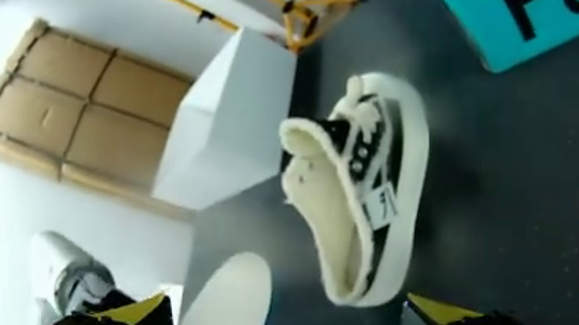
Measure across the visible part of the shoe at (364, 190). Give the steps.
Real size ≈ 13.7 cm
Opposite edges: (286, 195), (421, 187)
Apparent size = sqrt((421 - 286)^2 + (195 - 187)^2) = 135 px
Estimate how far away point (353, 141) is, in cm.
26.3
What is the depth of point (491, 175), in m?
0.233
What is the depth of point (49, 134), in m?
1.176
